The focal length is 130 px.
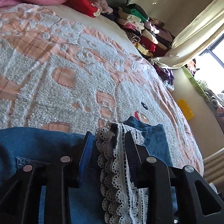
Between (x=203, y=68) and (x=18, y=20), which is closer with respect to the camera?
(x=18, y=20)

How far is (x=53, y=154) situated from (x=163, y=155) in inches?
8.52

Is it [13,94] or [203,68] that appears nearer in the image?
[13,94]

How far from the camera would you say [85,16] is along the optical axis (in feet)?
2.318

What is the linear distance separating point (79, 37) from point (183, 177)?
44.7cm

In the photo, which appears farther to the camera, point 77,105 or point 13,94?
point 77,105

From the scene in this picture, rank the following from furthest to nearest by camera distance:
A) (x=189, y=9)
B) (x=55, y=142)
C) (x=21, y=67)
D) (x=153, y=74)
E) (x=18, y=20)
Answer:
(x=189, y=9) > (x=153, y=74) > (x=18, y=20) > (x=21, y=67) > (x=55, y=142)

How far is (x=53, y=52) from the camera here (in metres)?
0.221

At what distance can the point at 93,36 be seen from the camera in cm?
45.3

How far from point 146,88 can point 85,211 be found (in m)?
0.441

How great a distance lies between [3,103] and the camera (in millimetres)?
115

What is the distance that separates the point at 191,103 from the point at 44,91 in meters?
1.881

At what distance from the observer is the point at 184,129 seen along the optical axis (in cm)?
48.0

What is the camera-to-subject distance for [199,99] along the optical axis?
4.887ft

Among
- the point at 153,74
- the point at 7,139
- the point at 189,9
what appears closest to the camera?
the point at 7,139

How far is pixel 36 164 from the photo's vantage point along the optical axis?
0.307ft

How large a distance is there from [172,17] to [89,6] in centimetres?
215.3

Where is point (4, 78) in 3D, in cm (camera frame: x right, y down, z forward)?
(-15.4, -4.6, 12.9)

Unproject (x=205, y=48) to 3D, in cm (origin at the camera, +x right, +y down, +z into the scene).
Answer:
(131.7, -86.1, 125.8)

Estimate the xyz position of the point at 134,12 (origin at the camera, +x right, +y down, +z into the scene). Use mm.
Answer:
(317, -1349, 1330)

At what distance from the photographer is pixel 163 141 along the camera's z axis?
26.0 cm

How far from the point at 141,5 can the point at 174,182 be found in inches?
101.18

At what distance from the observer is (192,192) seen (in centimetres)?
4.9
